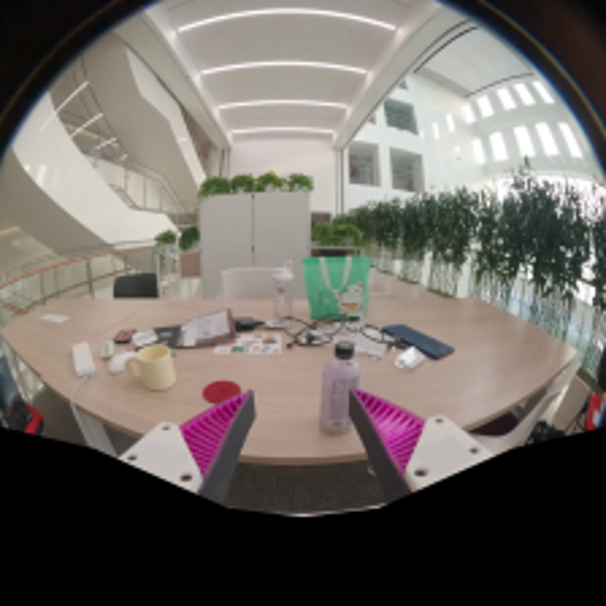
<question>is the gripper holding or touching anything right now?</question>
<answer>No, the jaws are open and not holding anything.</answer>
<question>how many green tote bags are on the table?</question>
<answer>just one</answer>
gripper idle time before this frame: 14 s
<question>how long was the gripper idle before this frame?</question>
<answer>14 s</answer>
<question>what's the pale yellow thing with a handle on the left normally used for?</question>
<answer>drinking hot drinks</answer>
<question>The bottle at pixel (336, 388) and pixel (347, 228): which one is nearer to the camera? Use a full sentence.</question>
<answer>Looking at the bottle at pixel (336, 388) and pixel (347, 228), the camera sits closer to the bottle at pixel (336, 388).</answer>
